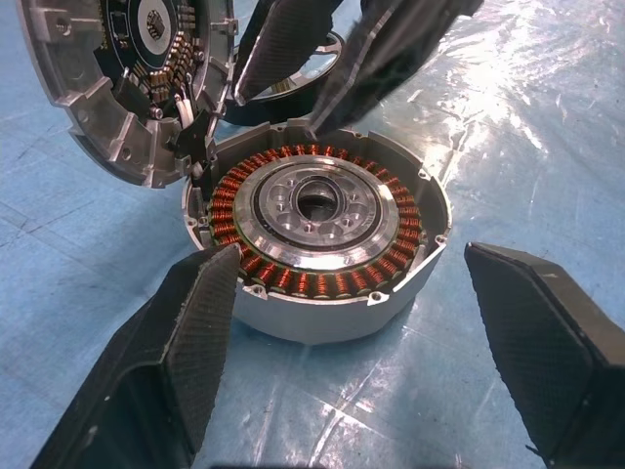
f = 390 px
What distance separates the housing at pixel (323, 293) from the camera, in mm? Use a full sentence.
The z-distance from the camera to the housing at pixel (323, 293) is 113 mm.

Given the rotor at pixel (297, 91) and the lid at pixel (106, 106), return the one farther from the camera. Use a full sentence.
Measured from the camera, the farther of the rotor at pixel (297, 91) and the lid at pixel (106, 106) is the rotor.

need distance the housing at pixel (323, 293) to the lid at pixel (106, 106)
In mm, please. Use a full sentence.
Between the housing at pixel (323, 293) and the lid at pixel (106, 106), the distance is 74 mm.

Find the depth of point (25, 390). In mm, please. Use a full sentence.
From the viewpoint of this photo, point (25, 390) is 116 mm away.

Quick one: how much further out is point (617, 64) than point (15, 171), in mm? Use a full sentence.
The camera's distance to point (617, 64) is greater than its distance to point (15, 171) by 132 mm.

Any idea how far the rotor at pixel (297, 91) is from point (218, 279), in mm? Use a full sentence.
Measured in 3D, the distance from the rotor at pixel (297, 91) to point (218, 279) is 138 mm.

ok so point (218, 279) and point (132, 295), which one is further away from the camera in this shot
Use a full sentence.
Comparing point (132, 295) and point (218, 279), the more distant object is point (132, 295).

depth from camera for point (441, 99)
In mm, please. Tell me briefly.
Point (441, 99) has a depth from the camera of 253 mm.

